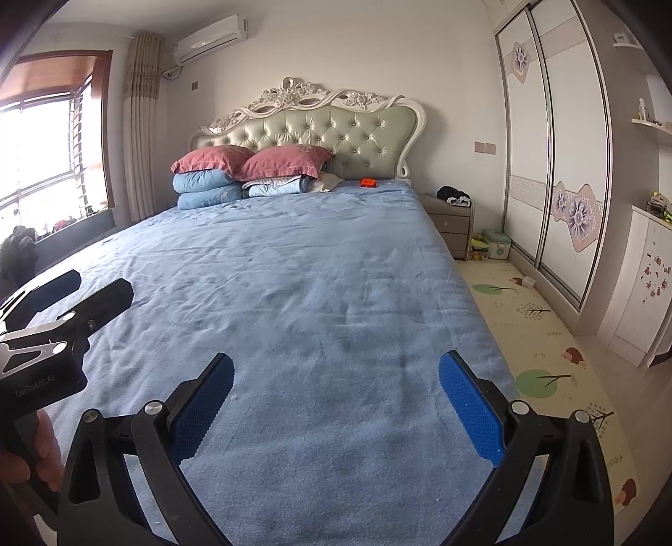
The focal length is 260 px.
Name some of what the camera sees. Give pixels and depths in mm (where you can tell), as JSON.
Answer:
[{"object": "small green box", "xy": [496, 244], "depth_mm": 1736}, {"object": "nightstand", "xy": [452, 225], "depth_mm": 1662}, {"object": "window", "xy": [38, 156]}, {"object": "blue bedsheet", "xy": [294, 273], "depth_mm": 478}, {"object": "patterned floor mat", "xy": [546, 349], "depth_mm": 859}]

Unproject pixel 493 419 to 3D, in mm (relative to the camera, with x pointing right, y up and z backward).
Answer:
(49, -43, -61)

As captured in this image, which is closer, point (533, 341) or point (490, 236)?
point (533, 341)

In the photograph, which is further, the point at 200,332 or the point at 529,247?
the point at 529,247

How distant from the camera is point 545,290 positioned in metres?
1.213

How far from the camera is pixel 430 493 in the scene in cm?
12.7

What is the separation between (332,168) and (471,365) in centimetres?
189.6

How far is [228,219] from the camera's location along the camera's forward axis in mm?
1026

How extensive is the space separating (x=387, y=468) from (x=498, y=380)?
157mm

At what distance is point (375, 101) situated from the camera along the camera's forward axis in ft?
5.279

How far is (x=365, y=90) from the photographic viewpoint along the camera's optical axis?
1636 millimetres

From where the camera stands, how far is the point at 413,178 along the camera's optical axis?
6.274 feet

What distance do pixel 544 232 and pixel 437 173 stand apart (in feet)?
3.209

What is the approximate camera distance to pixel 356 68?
5.099 ft

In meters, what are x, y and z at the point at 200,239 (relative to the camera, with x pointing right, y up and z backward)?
(-0.450, 0.146, -0.779)

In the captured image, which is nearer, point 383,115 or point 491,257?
point 383,115

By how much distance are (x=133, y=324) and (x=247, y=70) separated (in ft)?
8.012

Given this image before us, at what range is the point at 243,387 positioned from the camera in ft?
0.760
